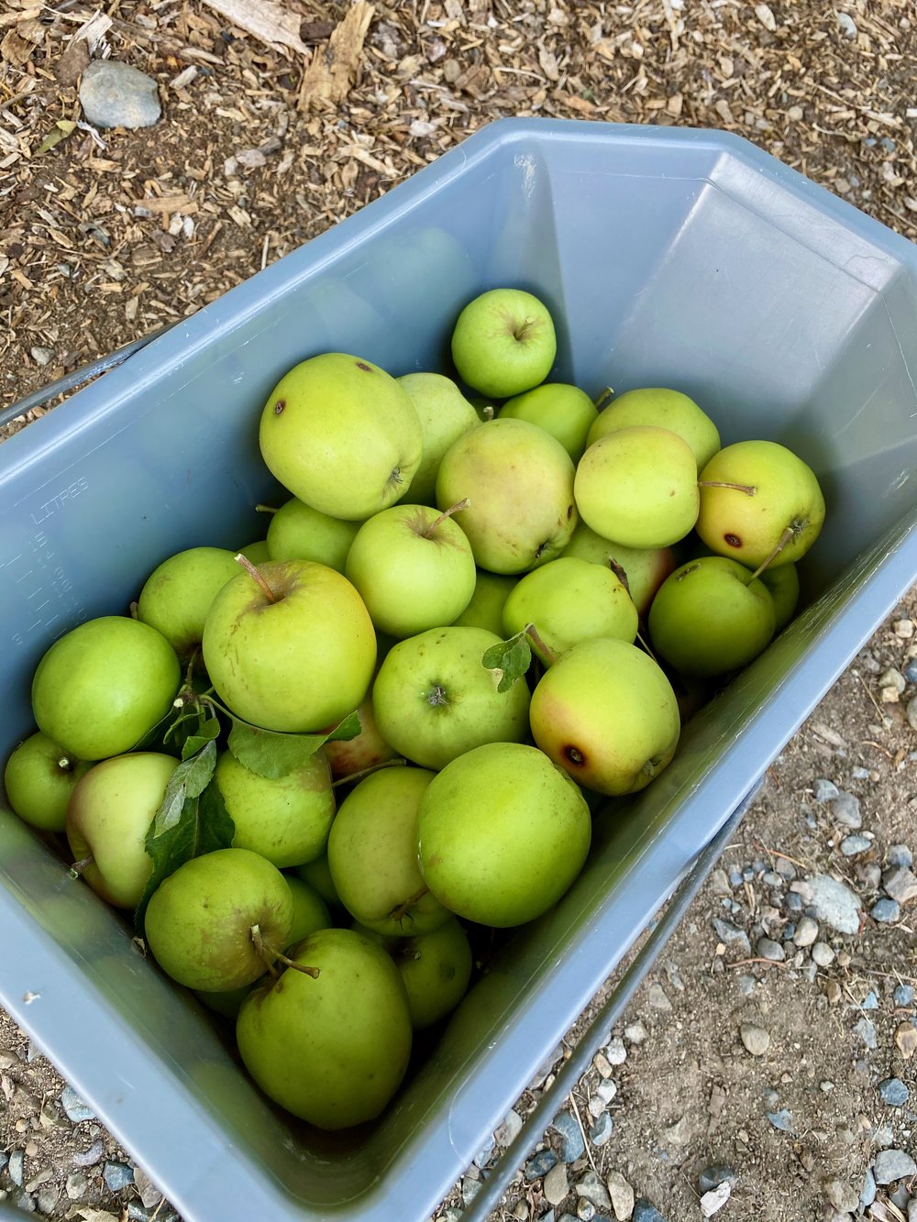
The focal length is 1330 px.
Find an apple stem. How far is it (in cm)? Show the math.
Position in the image: (367, 771)
Edges: (332, 785), (405, 759)
Span in the image = sqrt((405 - 332)^2 + (785 - 759)^2) = 77 px
Physical span ≈ 3.1 cm
Distance from the camera = focal length * physical span / span in the image = 1330 * 3.1 / 77 = 53.5 cm
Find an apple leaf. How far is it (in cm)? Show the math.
Position in the image: (186, 822)
Edges: (139, 930), (215, 744)
Span in the image = sqrt((215 - 139)^2 + (930 - 744)^2) = 201 px
Physical span ≈ 7.3 cm
Distance from the camera = focal length * physical span / span in the image = 1330 * 7.3 / 201 = 48.3 cm
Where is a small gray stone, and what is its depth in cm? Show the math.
Position in the image: (119, 95)
Edges: (81, 82), (161, 111)
Span in the image = sqrt((161 - 81)^2 + (111 - 82)^2) = 85 px
Physical span ≈ 5.4 cm
Distance from the camera = focal length * physical span / span in the image = 1330 * 5.4 / 85 = 84.5 cm
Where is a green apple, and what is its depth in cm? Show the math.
Position in the image: (329, 1031)
Edges: (310, 1122), (348, 929)
Span in the image = sqrt((348 - 310)^2 + (1122 - 929)^2) = 197 px
Physical span ≈ 6.7 cm
Distance from the camera = focal length * physical span / span in the image = 1330 * 6.7 / 197 = 45.2 cm
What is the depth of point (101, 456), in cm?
50.3
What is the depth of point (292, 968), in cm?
46.3
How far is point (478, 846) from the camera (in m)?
0.459
